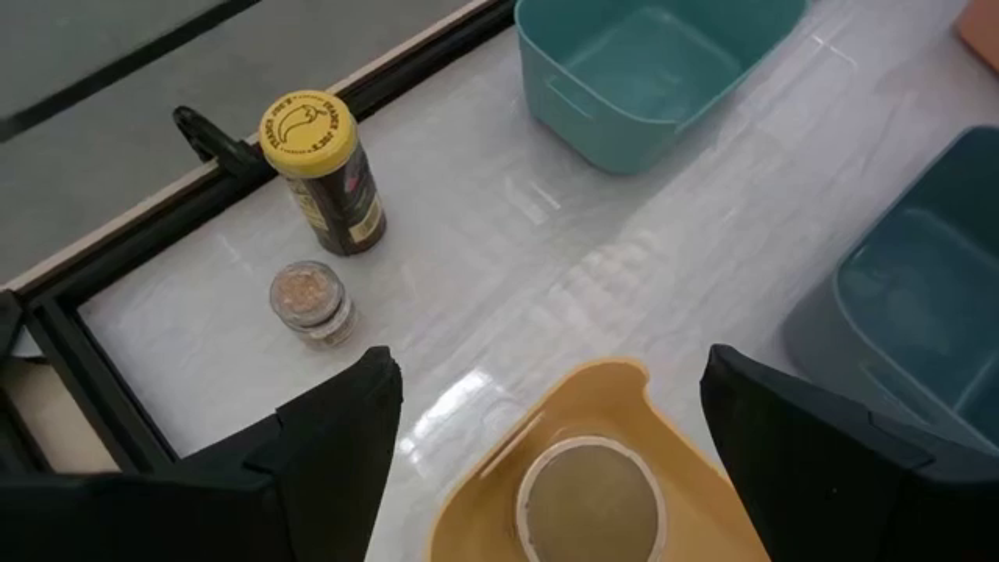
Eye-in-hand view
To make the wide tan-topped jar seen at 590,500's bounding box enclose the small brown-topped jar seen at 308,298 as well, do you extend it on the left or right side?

Left.

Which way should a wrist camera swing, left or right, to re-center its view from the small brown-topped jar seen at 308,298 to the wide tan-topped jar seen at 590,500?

Right.

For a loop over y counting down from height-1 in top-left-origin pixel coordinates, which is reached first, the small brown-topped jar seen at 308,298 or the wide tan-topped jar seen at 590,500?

The wide tan-topped jar.

